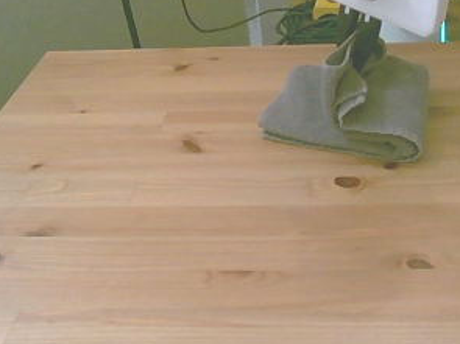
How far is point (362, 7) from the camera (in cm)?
72.2
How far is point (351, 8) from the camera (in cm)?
73.9
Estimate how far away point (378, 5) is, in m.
0.71
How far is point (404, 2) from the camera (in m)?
0.69
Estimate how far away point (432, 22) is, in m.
0.68
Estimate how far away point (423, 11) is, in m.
0.68
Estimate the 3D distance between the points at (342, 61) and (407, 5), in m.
0.13
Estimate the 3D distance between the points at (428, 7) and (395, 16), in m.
0.04
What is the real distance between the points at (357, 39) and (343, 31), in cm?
2.1
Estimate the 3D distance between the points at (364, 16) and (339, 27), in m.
0.04
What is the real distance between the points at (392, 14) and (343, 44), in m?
0.09
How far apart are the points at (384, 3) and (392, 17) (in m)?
0.02
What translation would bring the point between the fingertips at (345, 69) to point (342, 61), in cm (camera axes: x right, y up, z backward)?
-0.5, 0.9, 1.6
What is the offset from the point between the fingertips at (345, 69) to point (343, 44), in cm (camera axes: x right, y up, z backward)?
-0.3, 3.0, 2.7
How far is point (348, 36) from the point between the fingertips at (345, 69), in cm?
5.3
